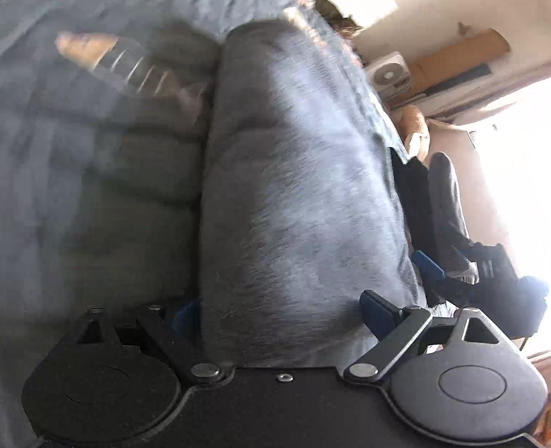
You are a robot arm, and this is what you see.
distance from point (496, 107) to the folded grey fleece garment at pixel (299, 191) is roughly 78 inches
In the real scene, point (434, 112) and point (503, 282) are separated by 71 inches, point to point.
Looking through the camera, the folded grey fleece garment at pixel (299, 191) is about 6 inches away.
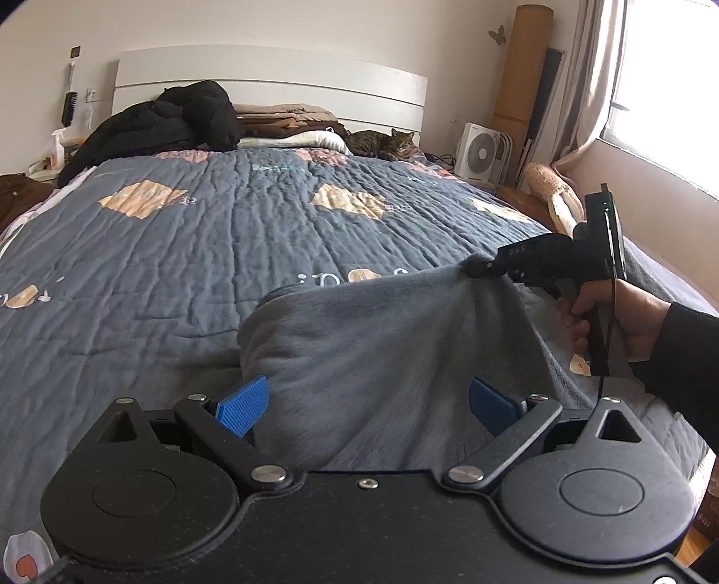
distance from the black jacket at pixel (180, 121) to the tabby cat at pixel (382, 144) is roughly 36 inches
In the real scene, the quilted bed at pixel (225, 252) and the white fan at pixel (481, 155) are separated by 67 inches, point to point.
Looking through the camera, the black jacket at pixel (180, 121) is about 41 inches away.
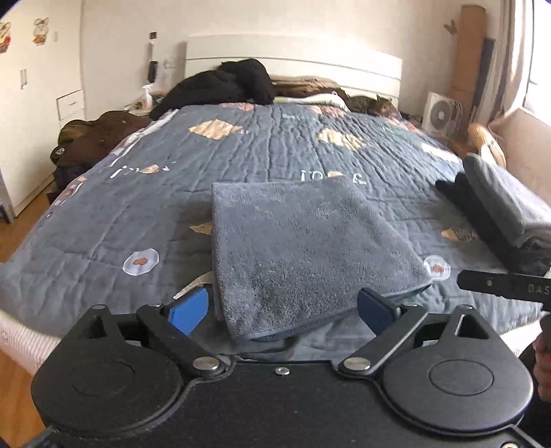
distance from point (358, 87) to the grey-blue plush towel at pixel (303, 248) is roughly 73 inches
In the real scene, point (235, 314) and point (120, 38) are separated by 96 inches, point to point.
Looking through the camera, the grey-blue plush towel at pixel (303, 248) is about 15 inches away.
